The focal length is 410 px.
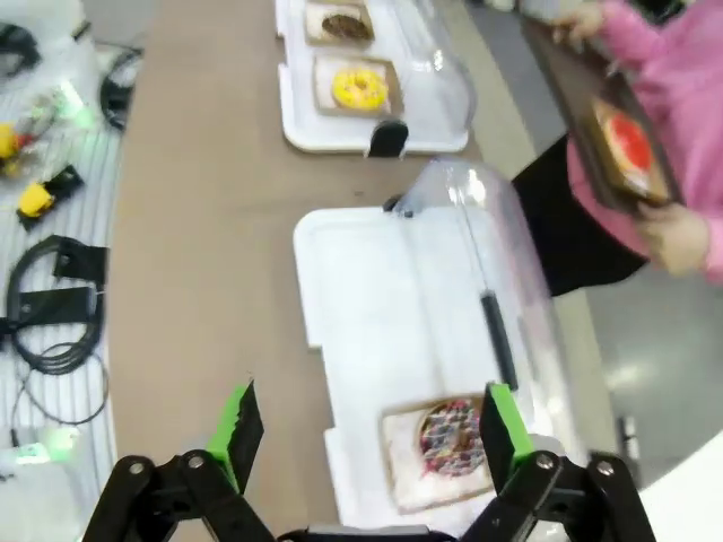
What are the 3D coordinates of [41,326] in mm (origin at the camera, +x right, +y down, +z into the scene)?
(-543, 78, 536)

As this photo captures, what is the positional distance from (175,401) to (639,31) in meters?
0.902

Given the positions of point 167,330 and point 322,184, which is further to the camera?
point 322,184

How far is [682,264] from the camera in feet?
1.357

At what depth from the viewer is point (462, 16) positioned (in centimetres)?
233.7

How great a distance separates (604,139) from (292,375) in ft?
1.672

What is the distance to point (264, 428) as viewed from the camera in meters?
0.453

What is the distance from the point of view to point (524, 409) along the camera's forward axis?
0.324 metres

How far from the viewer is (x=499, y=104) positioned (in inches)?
81.28

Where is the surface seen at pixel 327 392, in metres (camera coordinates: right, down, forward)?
(-0.043, 0.136, 0.486)

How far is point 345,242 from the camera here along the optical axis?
0.546 m

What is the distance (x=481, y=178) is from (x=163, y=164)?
0.437 meters

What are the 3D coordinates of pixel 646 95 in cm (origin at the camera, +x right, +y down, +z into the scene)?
(49.9, -32.6, 54.2)

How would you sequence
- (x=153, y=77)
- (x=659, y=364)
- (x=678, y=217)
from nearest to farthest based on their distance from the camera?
(x=678, y=217)
(x=153, y=77)
(x=659, y=364)

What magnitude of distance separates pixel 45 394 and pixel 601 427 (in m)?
1.990

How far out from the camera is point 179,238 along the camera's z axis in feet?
1.649

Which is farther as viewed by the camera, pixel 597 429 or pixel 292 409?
pixel 597 429

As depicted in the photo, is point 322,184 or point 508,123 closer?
point 322,184

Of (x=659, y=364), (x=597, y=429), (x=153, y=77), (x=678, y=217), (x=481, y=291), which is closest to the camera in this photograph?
(x=481, y=291)

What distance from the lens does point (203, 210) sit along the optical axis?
1.716 feet

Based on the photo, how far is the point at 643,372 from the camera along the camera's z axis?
1748 mm

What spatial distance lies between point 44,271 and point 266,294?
440 mm
